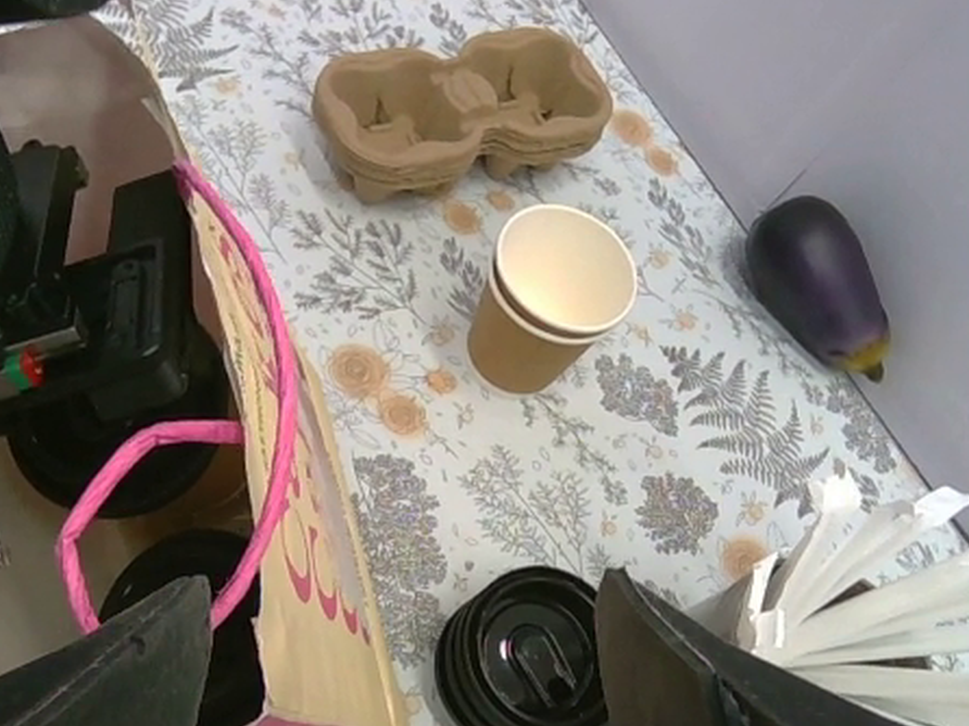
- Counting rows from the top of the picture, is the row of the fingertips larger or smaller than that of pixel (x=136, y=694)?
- Smaller
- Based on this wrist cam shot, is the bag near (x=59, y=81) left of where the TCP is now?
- Yep
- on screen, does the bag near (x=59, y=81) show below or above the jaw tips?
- Above
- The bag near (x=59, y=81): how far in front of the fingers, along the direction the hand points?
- ~19.6 centimeters
